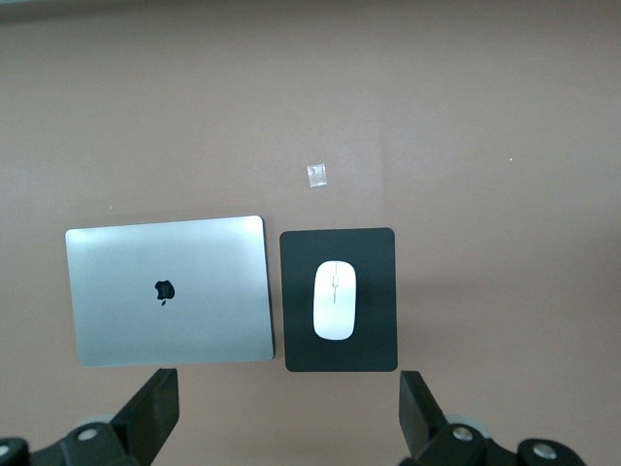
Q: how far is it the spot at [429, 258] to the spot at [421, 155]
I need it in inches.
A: It's about 5.6in.
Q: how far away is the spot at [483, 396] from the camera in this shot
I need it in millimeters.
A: The depth is 530mm.
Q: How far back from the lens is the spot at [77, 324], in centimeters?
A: Roughly 57.0cm.
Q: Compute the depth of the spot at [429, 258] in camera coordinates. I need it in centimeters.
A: Estimated at 52.3cm.
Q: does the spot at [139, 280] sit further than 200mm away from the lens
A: Yes
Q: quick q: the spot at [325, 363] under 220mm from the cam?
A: No
